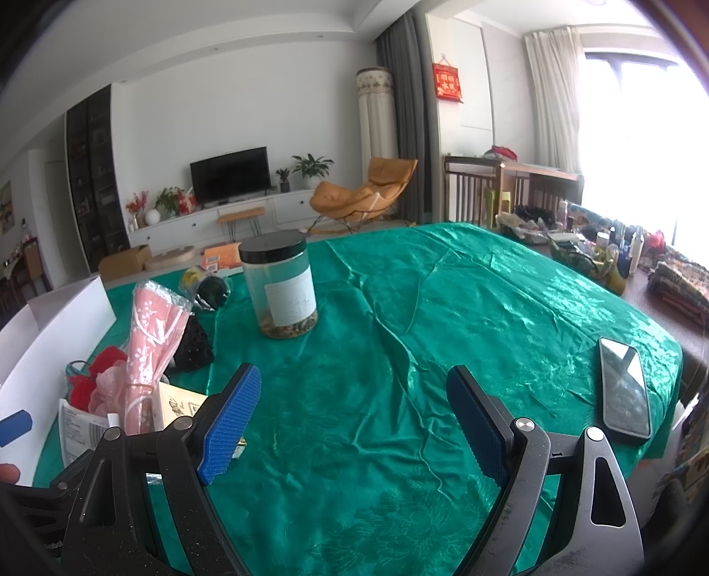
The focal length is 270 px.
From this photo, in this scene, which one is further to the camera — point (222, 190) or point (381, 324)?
point (222, 190)

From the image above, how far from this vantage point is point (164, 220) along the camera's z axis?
2.413 meters

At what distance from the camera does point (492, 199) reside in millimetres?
1829

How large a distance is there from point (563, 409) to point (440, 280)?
27.9cm

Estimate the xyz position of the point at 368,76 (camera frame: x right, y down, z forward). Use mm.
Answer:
(178, -2243, 2133)

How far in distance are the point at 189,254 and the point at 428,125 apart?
102.69 inches

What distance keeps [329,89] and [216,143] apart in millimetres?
1360

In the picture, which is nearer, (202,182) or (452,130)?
(452,130)

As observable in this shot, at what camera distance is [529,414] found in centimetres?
18.1

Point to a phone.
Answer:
[625,390]

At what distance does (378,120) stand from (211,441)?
9.550ft

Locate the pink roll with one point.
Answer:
(151, 346)

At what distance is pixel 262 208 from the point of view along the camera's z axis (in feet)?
8.384

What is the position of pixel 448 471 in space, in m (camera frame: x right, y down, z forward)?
(0.068, 0.123, 0.153)

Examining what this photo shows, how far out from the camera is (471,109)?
1.906 metres

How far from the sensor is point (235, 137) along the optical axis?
2.384 m

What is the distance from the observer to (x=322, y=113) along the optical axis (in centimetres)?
247.8

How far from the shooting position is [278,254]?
0.905ft
